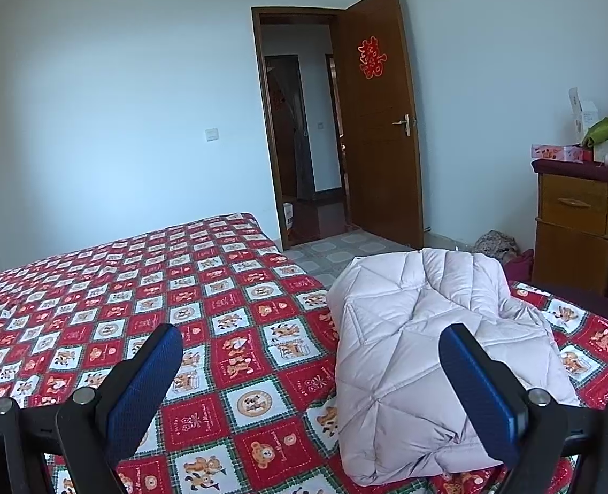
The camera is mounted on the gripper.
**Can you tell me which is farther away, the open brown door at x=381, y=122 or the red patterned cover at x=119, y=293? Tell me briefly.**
That would be the open brown door.

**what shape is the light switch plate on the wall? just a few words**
roughly square

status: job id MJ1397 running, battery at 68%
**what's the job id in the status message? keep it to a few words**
job id MJ1397

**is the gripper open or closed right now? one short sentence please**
the gripper is open.

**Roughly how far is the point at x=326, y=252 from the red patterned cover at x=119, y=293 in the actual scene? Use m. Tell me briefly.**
It comes to 2.04 m.

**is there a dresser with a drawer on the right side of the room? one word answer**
yes

